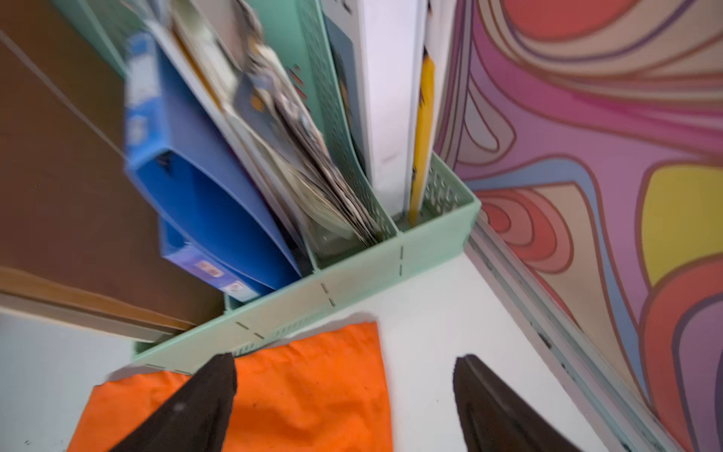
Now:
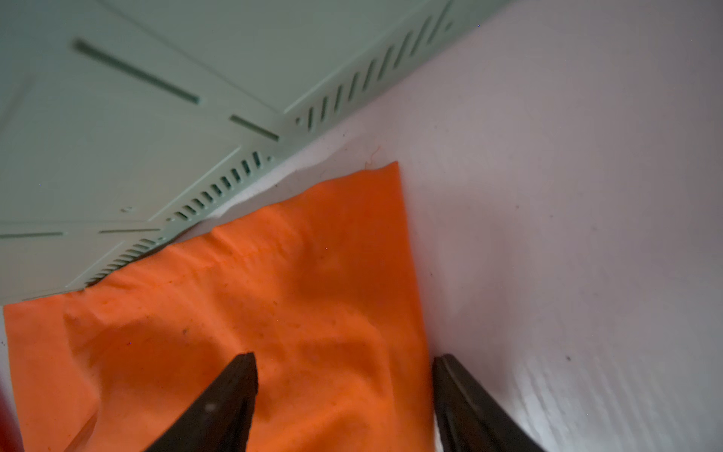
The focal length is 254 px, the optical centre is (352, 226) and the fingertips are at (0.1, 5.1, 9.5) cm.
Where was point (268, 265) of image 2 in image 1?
[319, 362]
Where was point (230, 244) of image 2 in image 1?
[300, 350]
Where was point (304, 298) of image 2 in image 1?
[334, 380]
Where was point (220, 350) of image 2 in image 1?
[280, 412]
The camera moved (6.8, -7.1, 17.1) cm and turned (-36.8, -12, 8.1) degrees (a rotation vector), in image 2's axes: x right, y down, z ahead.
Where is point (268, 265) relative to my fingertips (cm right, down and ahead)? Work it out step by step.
In image 1: (319, 362)
Lens distortion: small
Without the rotation = (319, 362) rotated by (36.8, 12, -8.1) degrees = (381, 187)
Shift in x = 381 - 268 = 113 px
Pixels from centre = 381 - 352 = 29 px
Depth = (focal length * move right - pixels from centre * move ahead) / shift = (254 * 6.8 - 29 * 17.1) / 113 = (1727.2 - 495.9) / 113 = 1231.3 / 113 = 10.9 cm
Right of the camera = (x - centre x) * depth / focal length = (268 - 352) * 10.9 / 254 = -3.6 cm
Down from the camera = (y - centre y) * depth / focal length = (265 - 226) * 10.9 / 254 = 1.7 cm
Offset = (right, down, depth) - fingertips = (-3.6, 1.7, 10.9) - (0.1, 5.1, 9.5) = (-3.7, -3.4, 1.4) cm
Would closing now pinch that exact spot? no
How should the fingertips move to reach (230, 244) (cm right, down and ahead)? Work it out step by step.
In image 1: (300, 350)
Lens distortion: small
Without the rotation = (300, 350) rotated by (36.8, 12, -8.1) degrees = (363, 179)
Shift in x = 363 - 230 = 133 px
Pixels from centre = 363 - 352 = 11 px
Depth = (focal length * move right - pixels from centre * move ahead) / shift = (254 * 6.8 - 11 * 17.1) / 133 = (1727.2 - 188.1) / 133 = 1539.1 / 133 = 11.6 cm
Right of the camera = (x - centre x) * depth / focal length = (230 - 352) * 11.6 / 254 = -5.6 cm
Down from the camera = (y - centre y) * depth / focal length = (244 - 226) * 11.6 / 254 = 0.8 cm
Offset = (right, down, depth) - fingertips = (-5.6, 0.8, 11.6) - (0.1, 5.1, 9.5) = (-5.7, -4.3, 2.1) cm
Would closing now pinch that exact spot? no
